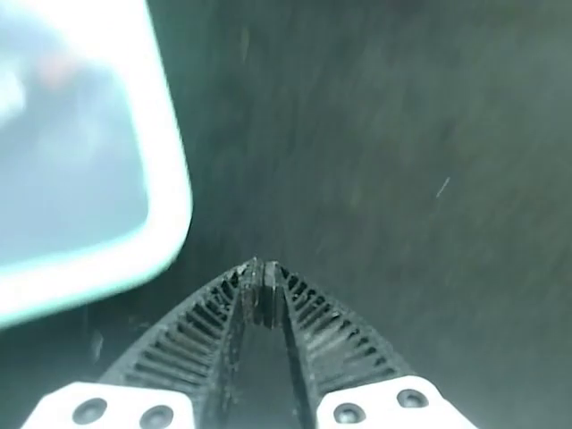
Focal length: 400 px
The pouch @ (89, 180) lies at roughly 5.8 in from the camera.
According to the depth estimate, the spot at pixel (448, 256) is 6.5 in from the camera.
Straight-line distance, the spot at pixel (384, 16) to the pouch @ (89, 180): 5.7 in.
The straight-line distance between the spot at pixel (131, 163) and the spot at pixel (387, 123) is 4.1 in.
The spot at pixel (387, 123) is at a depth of 6.8 in.
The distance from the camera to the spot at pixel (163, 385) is 3.2 in.
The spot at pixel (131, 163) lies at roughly 5.9 in from the camera.
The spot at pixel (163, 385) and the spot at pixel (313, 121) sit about 4.6 in from each other.
